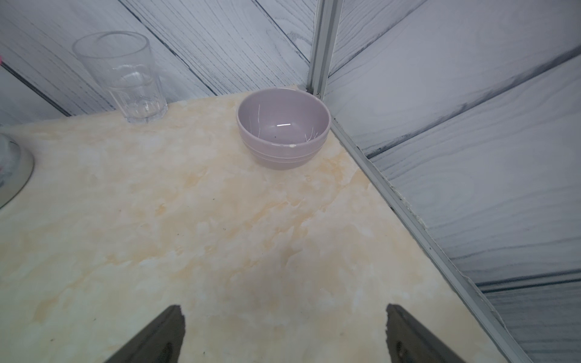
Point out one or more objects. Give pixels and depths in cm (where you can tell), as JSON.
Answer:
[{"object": "clear tumbler", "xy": [126, 78]}, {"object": "lilac bowl", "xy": [283, 125], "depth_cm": 30.6}]

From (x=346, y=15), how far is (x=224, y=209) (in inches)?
14.10

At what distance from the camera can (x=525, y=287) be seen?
0.225 meters

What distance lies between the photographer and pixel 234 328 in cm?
17.4

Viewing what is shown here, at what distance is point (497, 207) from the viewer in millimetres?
228

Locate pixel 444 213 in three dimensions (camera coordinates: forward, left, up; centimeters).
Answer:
(28.0, -21.6, -3.4)

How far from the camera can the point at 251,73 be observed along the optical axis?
0.386 meters

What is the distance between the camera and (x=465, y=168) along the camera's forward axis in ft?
0.809

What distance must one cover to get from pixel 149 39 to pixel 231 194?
25.8cm

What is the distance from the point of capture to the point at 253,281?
19.8 cm

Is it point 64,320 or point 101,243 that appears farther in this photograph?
point 101,243

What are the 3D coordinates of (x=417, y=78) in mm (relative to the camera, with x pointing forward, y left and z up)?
(269, -172, 134)

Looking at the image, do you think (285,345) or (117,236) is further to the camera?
(117,236)

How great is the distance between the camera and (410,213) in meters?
0.310

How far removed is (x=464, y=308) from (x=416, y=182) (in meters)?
0.159

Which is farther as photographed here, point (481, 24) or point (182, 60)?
point (182, 60)

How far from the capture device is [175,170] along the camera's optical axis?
10.44 inches

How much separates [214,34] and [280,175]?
246 mm
